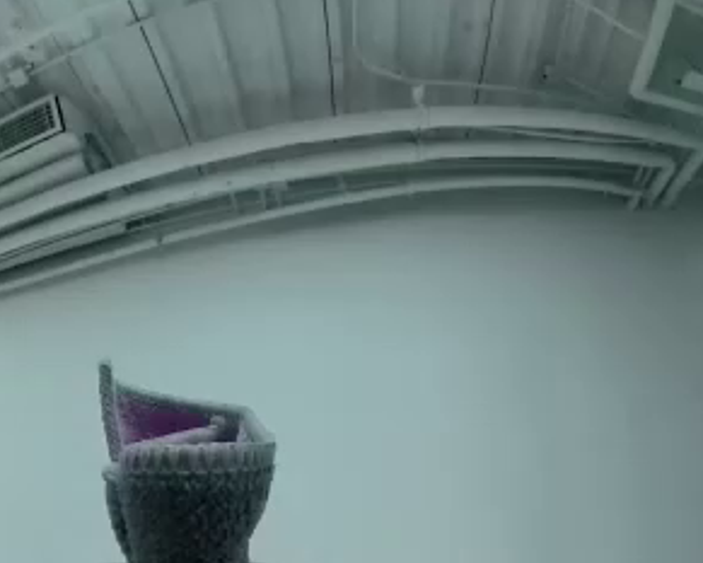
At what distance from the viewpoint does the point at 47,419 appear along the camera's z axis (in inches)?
45.05

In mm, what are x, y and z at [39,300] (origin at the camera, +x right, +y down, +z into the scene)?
(-1650, 4, 1506)

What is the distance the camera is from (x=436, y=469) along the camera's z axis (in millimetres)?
1245

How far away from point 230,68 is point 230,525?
1.78 m

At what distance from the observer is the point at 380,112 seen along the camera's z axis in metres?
1.51

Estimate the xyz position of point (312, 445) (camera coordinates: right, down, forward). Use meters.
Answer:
(-0.110, 0.584, 1.247)

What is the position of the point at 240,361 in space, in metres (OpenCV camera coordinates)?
(-0.436, 0.314, 1.414)

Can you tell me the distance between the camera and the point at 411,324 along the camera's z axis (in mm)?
1563

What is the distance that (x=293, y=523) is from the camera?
1.08 m

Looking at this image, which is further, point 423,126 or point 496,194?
point 496,194

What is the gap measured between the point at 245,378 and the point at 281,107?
124.2cm

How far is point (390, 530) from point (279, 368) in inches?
28.74

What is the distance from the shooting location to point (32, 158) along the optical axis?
1207mm

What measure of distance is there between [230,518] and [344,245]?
172.3cm

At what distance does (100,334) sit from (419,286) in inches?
57.94

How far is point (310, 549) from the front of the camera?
1.04m

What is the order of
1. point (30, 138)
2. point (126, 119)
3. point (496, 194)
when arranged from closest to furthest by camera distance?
point (30, 138) → point (126, 119) → point (496, 194)

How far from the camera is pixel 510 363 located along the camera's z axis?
1509 mm

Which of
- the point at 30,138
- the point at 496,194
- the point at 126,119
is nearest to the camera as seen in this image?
the point at 30,138

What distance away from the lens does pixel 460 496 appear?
1202 mm

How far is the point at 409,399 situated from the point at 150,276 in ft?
4.28

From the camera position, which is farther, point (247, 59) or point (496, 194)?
point (496, 194)

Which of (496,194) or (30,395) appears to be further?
(496,194)
